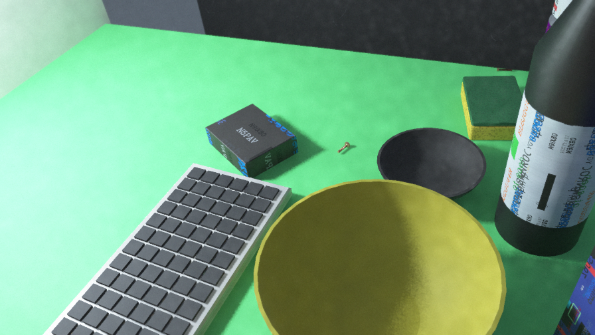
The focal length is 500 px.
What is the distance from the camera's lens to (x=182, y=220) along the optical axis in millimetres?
519

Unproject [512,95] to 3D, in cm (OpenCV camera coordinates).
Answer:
(25.8, -8.6, 59.6)

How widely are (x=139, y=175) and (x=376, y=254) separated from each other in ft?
1.010

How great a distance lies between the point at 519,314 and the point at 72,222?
0.463m

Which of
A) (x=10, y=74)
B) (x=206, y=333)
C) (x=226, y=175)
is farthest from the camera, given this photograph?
(x=10, y=74)

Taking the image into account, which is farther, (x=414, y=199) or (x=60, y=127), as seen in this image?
(x=60, y=127)

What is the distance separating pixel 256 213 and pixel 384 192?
0.453 feet

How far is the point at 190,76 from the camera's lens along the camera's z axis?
0.762m

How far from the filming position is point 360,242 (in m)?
0.464

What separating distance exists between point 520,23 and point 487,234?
0.711m

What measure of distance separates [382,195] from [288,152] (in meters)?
0.171

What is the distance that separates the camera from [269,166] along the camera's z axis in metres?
0.583

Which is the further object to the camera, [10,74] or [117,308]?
[10,74]

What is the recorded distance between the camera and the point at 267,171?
582 mm

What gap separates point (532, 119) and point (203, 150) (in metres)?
0.384

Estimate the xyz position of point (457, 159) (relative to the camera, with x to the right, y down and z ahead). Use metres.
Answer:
(0.177, -0.008, 0.548)

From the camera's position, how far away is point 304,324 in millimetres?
413

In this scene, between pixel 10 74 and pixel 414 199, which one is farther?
pixel 10 74

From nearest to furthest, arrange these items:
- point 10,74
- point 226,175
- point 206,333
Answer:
point 206,333 → point 226,175 → point 10,74

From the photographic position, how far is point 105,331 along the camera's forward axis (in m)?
0.427

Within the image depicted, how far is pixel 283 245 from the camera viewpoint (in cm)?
43.0

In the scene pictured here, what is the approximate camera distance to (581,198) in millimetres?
406

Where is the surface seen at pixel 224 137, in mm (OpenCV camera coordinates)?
(-87, -35, 595)
